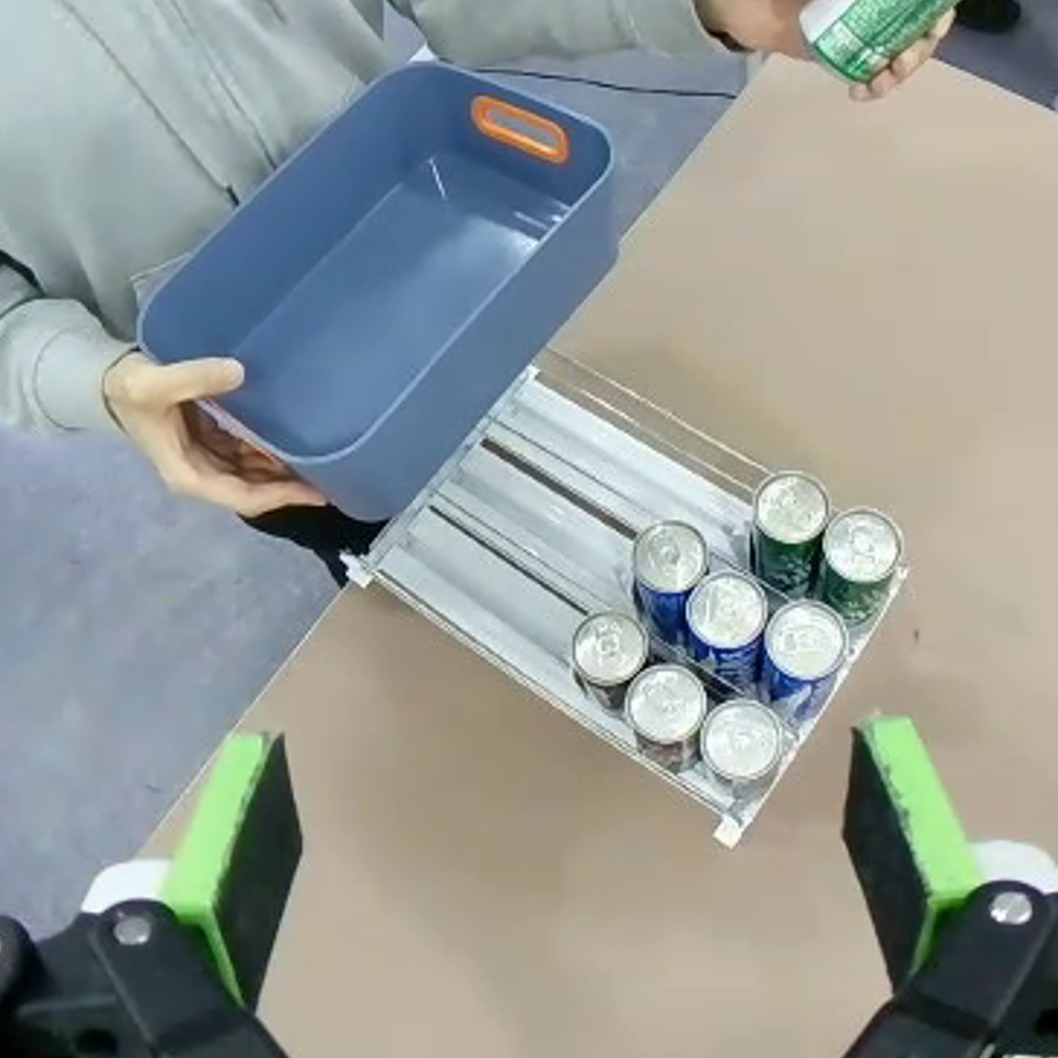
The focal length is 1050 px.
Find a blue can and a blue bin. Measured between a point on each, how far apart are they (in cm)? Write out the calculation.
Blue can: at (669, 550), depth ≈ 67.9 cm
Blue bin: at (390, 280), depth ≈ 71.1 cm
Offset in the image plane ≈ 26.2 cm
Depth offset = 71.1 − 67.9 = 3.2 cm
Straight-line distance = √(offset in the image plane² + depth offset²) = √(26.2² + 3.2²) = 26.4 cm
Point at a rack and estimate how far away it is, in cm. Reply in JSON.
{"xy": [515, 544], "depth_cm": 84.1}
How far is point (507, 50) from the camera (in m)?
0.734
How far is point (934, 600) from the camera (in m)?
0.775
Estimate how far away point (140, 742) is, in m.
1.720
